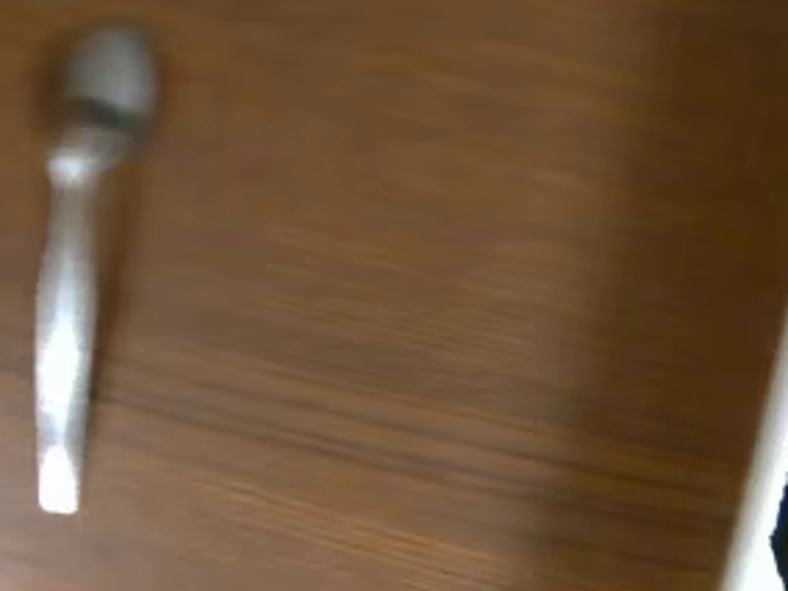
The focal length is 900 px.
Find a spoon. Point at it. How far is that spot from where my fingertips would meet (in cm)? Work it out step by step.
Where the fingertips would meet: pixel (350, 504), depth ≈ 9.5 cm
Spoon: pixel (112, 67), depth ≈ 25.1 cm
Ahead = object depth - fingertip depth = 25.1 - 9.5 = 15.6 cm
Right of the fingertips ≈ -6.8 cm
Down from the fingertips ≈ -6.6 cm
Total distance = sqrt(ahead^2 + right^2 + down^2) = sqrt(15.6^2 + (-6.8)^2 + (-6.6)^2) = 18.3 cm
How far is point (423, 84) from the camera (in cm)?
24.0
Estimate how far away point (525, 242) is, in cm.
23.8
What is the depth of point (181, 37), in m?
0.248
